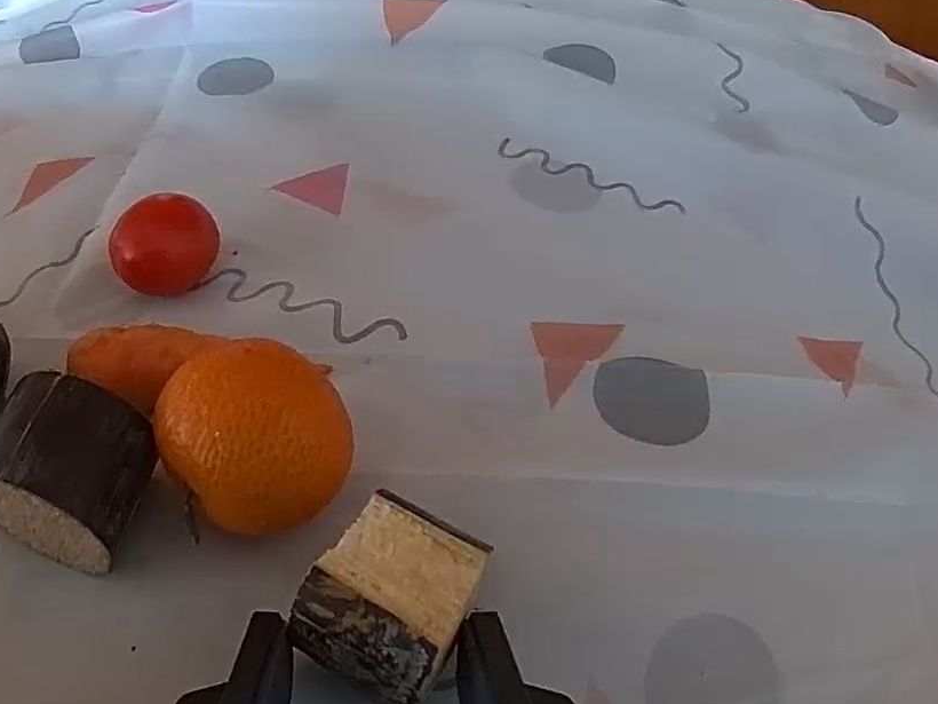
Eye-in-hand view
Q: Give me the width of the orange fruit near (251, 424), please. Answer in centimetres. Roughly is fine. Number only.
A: 3
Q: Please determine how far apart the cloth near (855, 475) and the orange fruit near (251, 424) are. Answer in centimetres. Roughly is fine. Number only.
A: 15
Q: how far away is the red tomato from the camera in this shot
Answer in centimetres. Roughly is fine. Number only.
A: 18
